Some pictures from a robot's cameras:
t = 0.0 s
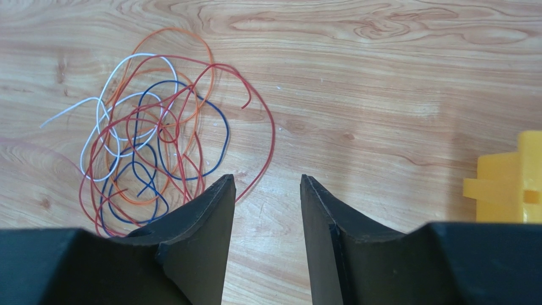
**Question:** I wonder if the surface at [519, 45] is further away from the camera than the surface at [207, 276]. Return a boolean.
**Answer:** true

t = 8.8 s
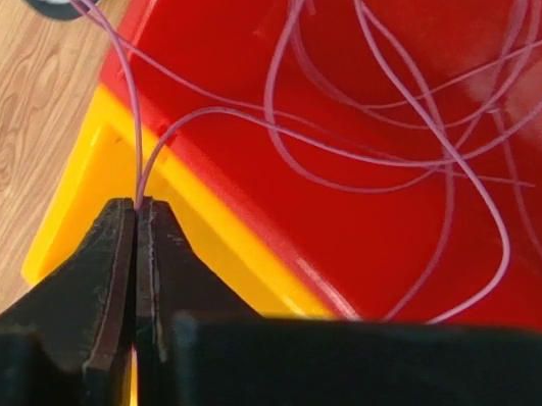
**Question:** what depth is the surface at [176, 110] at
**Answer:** roughly 21.5 centimeters

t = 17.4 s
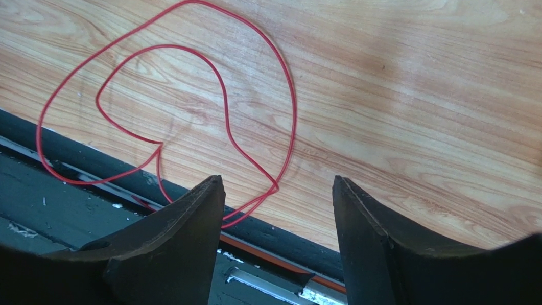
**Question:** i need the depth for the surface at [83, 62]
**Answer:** roughly 22.6 centimeters

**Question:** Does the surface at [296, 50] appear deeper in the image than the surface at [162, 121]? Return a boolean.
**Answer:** false

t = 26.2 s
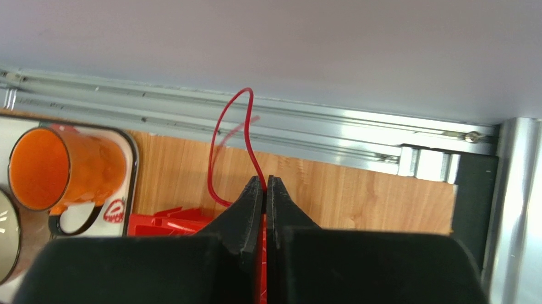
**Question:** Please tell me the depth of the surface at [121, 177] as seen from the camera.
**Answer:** roughly 37.0 centimeters

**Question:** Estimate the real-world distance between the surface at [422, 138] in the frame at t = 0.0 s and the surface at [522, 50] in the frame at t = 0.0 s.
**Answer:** roughly 9.8 centimeters

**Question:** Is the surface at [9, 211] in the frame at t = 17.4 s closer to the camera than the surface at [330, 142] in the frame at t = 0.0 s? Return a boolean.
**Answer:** false

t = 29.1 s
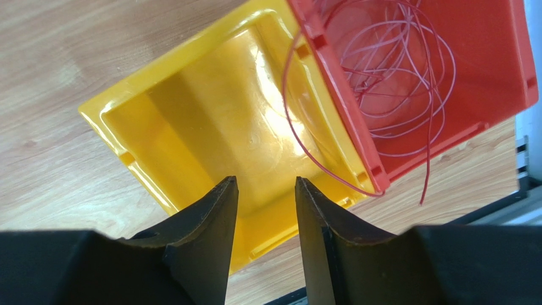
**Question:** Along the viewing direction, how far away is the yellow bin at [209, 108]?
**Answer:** roughly 22.2 centimeters

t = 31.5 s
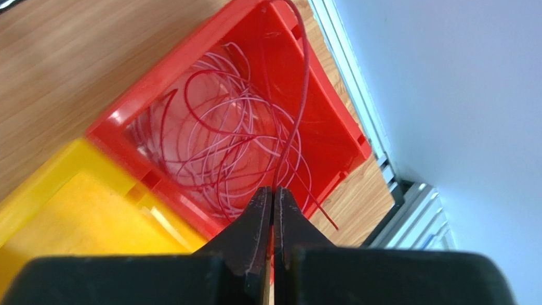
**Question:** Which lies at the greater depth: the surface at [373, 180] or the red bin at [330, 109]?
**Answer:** the surface at [373, 180]

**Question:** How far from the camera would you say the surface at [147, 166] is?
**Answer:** roughly 15.6 centimeters

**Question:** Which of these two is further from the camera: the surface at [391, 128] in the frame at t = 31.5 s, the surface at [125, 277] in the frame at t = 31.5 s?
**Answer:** the surface at [391, 128] in the frame at t = 31.5 s

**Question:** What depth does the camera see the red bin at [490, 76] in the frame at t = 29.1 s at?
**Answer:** roughly 18.9 centimeters

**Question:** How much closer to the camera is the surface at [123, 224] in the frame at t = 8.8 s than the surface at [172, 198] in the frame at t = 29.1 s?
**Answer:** 4.5 centimeters

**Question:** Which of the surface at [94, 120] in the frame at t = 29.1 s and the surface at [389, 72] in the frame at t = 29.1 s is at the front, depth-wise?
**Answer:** the surface at [94, 120] in the frame at t = 29.1 s

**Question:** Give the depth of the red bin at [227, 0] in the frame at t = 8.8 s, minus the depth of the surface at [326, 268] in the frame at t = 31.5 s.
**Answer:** 19.2 centimeters

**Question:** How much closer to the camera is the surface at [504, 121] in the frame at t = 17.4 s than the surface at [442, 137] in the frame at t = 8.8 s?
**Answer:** 6.8 centimeters

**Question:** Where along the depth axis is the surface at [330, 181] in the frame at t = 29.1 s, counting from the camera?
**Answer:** roughly 24.3 centimeters

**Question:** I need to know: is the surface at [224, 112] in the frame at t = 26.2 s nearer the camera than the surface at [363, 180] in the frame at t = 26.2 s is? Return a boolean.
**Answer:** false

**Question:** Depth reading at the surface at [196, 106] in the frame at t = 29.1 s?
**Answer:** roughly 22.0 centimeters

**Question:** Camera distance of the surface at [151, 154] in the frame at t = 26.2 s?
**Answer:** roughly 37.2 centimeters

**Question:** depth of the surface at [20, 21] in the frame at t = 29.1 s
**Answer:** roughly 18.4 centimeters

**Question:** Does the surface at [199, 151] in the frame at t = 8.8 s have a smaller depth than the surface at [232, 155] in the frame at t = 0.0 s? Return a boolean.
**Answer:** true

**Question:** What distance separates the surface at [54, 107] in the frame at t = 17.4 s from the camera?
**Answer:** roughly 24.6 centimeters

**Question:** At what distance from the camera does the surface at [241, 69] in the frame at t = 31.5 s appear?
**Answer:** roughly 25.0 centimeters

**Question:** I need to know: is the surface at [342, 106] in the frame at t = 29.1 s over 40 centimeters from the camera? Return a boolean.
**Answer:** false

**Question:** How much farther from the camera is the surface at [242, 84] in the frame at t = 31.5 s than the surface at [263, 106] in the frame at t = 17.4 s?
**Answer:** 5.1 centimeters

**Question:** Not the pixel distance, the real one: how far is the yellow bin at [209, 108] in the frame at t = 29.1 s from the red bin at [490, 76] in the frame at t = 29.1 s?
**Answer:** roughly 20.6 centimeters

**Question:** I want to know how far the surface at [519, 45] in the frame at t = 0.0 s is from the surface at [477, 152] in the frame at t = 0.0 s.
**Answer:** roughly 8.9 centimeters

